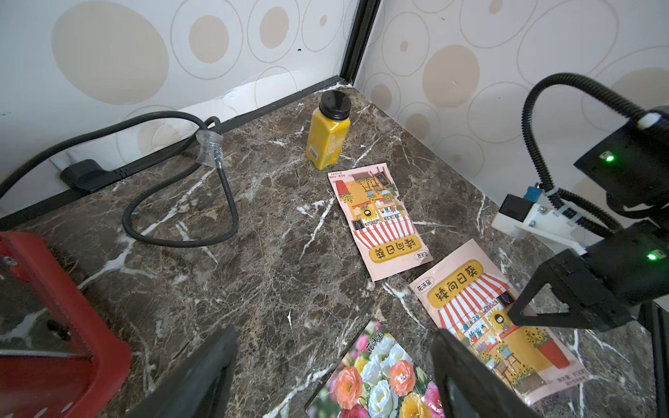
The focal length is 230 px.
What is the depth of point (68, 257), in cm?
24.4
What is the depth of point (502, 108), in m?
0.429
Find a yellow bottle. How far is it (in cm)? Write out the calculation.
Position in the image: (331, 122)
Edge pixels: (310, 126), (346, 134)
Apparent size = √((346 − 310)² + (134 − 126)²) = 37 px
True size ≈ 5.2 cm
Distance from the camera = focal length × true size ÷ apparent size = 230 × 5.2 ÷ 37 = 32.3 cm
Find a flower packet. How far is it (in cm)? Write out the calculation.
Position in the image: (391, 246)
Edge pixels: (355, 168), (403, 271)
Apparent size = √((403 − 355)² + (271 − 168)²) = 114 px
True size ≈ 17.0 cm
Distance from the camera = focal length × true size ÷ apparent size = 230 × 17.0 ÷ 114 = 34.3 cm
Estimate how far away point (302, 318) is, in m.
0.269
